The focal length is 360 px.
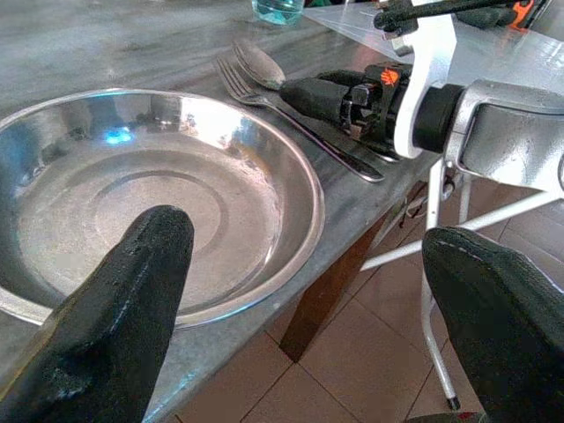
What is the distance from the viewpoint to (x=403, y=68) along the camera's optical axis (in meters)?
0.248

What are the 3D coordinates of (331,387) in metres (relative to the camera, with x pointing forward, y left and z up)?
(0.867, -0.113, -0.429)

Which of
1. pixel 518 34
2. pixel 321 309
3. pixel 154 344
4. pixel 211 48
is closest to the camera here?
pixel 154 344

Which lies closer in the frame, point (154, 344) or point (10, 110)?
point (154, 344)

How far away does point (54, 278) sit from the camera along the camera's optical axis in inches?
6.03

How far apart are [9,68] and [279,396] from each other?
0.800 meters

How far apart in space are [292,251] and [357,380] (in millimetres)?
851

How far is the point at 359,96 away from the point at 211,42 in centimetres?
21.0

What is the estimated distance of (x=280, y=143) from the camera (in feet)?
0.725

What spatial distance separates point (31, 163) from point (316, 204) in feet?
0.477

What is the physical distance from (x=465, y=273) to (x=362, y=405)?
2.979 ft

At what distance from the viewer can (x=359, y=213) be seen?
0.231 metres

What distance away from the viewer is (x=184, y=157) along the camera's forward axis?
224mm

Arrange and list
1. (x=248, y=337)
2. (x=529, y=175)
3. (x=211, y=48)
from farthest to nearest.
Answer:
(x=211, y=48), (x=529, y=175), (x=248, y=337)

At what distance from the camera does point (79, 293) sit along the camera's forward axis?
64 mm

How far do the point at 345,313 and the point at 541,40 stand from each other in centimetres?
86.9

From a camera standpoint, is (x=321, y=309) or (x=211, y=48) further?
(x=321, y=309)

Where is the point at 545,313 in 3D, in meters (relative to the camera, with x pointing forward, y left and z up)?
(0.062, -0.046, -0.018)

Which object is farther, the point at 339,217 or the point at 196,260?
the point at 339,217

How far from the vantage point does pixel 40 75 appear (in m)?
0.261

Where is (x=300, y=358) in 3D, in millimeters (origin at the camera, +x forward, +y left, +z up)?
(858, -35, -354)

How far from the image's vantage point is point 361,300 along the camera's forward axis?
3.513 ft

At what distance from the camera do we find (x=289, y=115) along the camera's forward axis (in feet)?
0.972
